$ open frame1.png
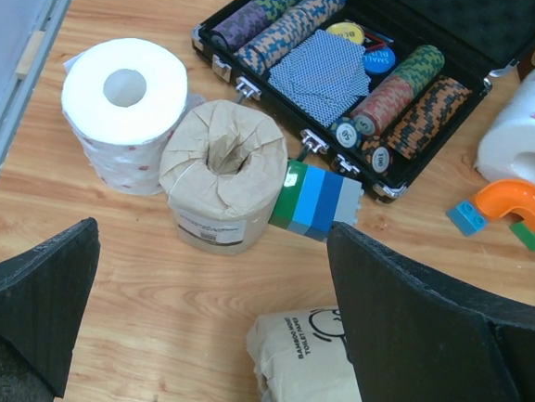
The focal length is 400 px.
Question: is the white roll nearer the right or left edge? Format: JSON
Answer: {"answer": "left"}

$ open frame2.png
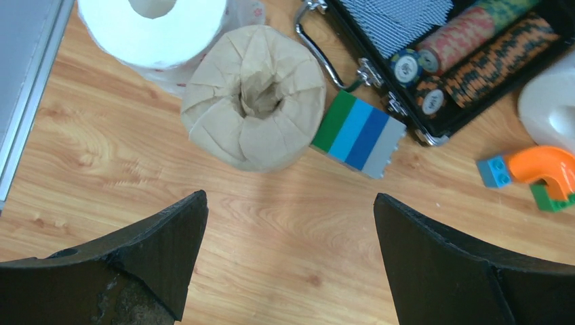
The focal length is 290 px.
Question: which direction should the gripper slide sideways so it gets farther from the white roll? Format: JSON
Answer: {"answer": "right"}

